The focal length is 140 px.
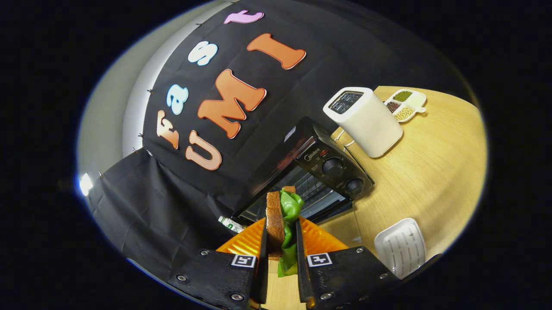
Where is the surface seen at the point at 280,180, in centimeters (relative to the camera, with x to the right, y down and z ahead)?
(0.1, 4.1, 25.4)

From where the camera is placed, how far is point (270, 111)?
650 mm

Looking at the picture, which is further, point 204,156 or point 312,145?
point 204,156

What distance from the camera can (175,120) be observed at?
2.468ft

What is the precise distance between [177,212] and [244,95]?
3.548 feet

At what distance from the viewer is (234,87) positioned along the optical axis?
23.62 inches

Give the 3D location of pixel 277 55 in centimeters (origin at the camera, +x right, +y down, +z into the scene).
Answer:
(-1.4, -56.8, 48.4)

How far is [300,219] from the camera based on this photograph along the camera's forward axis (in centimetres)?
12.5

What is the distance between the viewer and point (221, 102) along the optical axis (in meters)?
0.650

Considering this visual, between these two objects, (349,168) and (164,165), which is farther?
(164,165)

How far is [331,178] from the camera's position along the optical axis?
0.233 m

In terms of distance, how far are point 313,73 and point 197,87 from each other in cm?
64.7

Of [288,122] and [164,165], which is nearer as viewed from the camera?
[288,122]

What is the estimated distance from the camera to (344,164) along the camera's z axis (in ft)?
0.705

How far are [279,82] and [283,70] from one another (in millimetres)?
72

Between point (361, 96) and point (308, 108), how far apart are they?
15.20 inches

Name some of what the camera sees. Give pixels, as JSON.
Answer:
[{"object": "wooden table", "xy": [431, 172]}]

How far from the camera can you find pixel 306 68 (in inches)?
19.86
